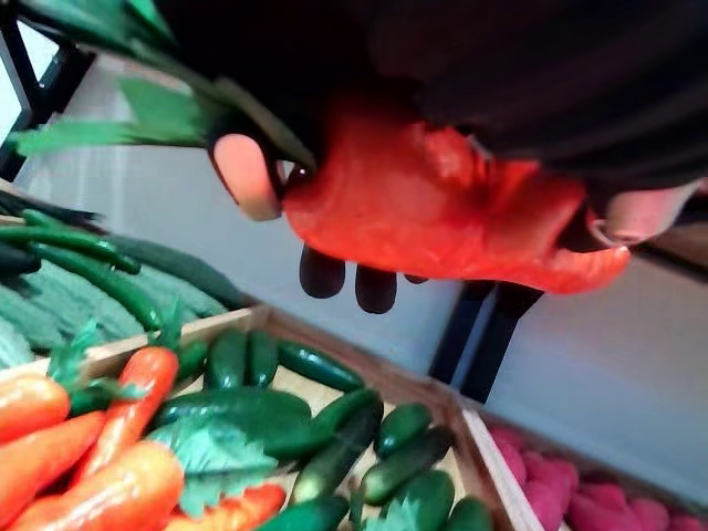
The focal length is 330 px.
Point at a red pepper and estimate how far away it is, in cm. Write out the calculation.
Position in the image: (430, 210)
Edges: (321, 167), (617, 276)
Span in pixels = √((617 - 321)² + (276 - 167)²) = 315 px
True span ≈ 9.9 cm
Distance = focal length × true span / span in pixels = 330 × 9.9 / 315 = 10.4 cm
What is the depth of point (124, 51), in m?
0.087
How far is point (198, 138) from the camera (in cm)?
9.3
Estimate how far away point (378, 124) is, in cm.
8.9
